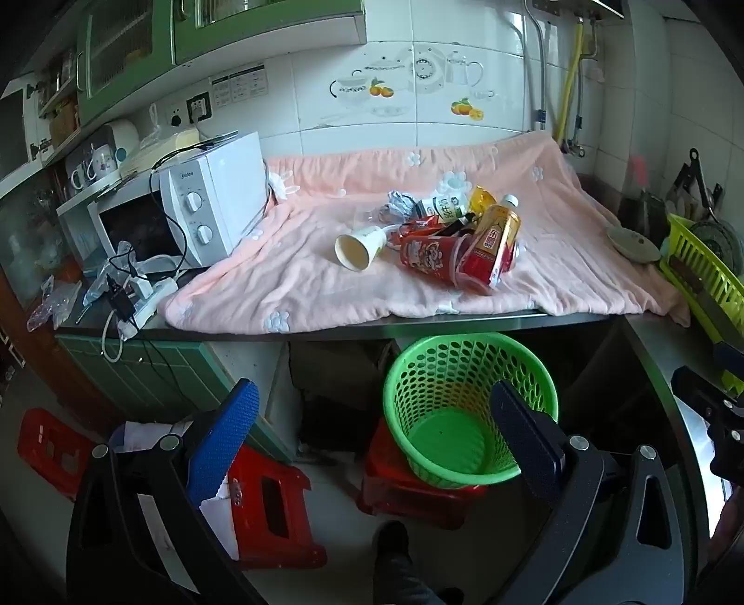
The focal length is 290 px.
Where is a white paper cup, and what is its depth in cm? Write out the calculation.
Location: (357, 248)
Endpoints: (337, 257), (386, 242)
Span in pixels = √((386 - 337)² + (257 - 242)²) = 51 px
Real span ≈ 9.5 cm
Depth = focal length × real span / span in pixels = 290 × 9.5 / 51 = 54.0 cm
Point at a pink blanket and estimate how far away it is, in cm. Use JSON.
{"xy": [282, 280], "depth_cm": 49.8}
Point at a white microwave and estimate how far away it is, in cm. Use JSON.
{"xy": [215, 192], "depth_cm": 46.7}
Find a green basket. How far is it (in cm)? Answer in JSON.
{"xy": [440, 381], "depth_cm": 54.0}
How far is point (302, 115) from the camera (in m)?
0.66
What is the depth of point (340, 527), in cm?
74.9
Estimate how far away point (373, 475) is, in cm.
53.4
